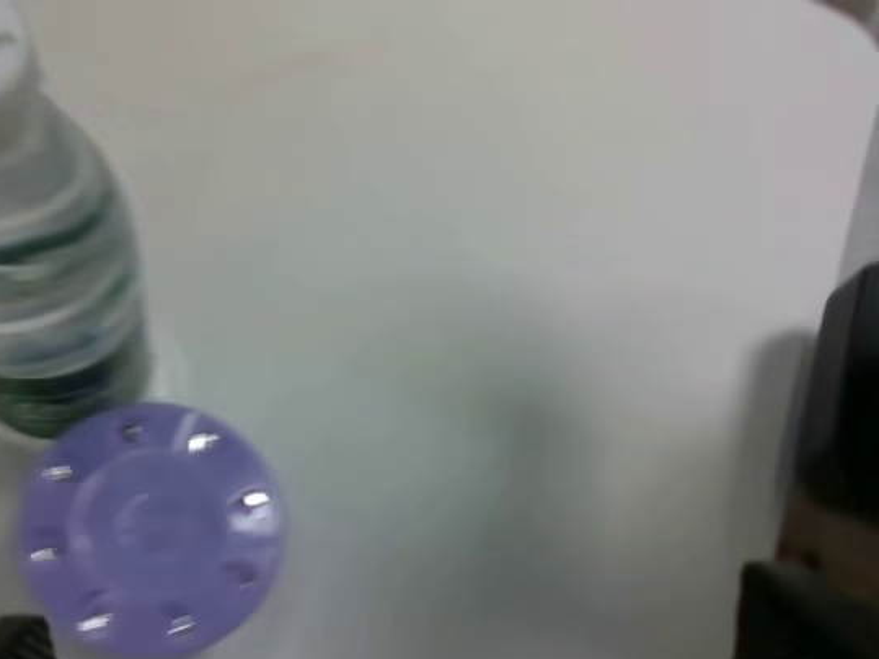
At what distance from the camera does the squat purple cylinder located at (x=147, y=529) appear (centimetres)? 27.5
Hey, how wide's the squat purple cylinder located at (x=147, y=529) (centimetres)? 7.1
